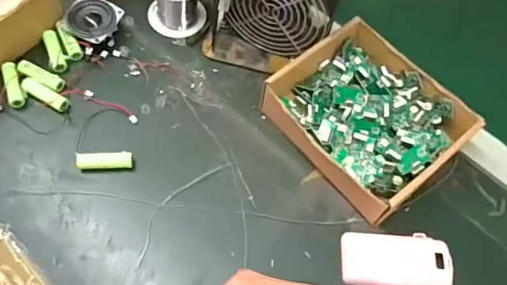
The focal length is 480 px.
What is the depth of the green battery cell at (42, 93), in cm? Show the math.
Opposite edges: (21, 80), (68, 109)
True span ≈ 5.6 cm
Span in the image = √((68 − 21)² + (109 − 80)²) = 55 px
Distance from the camera = focal length × true span ÷ span in the image = 480 × 5.6 ÷ 55 = 48.9 cm
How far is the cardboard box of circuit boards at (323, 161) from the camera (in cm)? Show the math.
Opposite edges: (304, 52), (431, 180)
True span ≈ 17.8 cm
Span in the image = √((431 − 304)² + (180 − 52)²) = 180 px
Distance from the camera = focal length × true span ÷ span in the image = 480 × 17.8 ÷ 180 = 47.5 cm
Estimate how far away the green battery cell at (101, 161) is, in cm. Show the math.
Opposite edges: (75, 161), (133, 160)
True span ≈ 5.5 cm
Span in the image = √((133 − 75)² + (161 − 160)²) = 58 px
Distance from the camera = focal length × true span ÷ span in the image = 480 × 5.5 ÷ 58 = 45.5 cm
